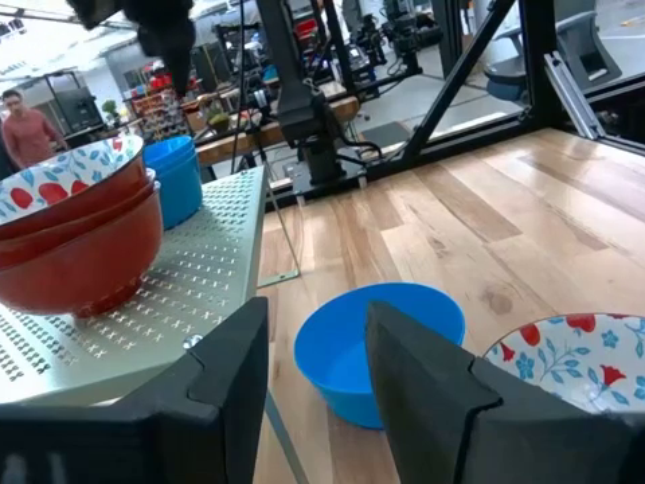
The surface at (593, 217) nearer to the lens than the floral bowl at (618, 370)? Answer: no
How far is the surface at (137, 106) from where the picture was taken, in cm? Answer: Approximately 356.1 centimeters.
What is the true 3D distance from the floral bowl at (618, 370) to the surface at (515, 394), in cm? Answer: My estimate is 23.3 centimeters.
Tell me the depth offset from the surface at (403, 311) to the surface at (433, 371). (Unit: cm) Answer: That's about -28.6 centimeters.
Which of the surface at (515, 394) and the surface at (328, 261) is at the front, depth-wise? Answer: The surface at (515, 394) is nearer.
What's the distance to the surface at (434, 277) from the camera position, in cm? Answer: I'd say 44.3 centimeters.
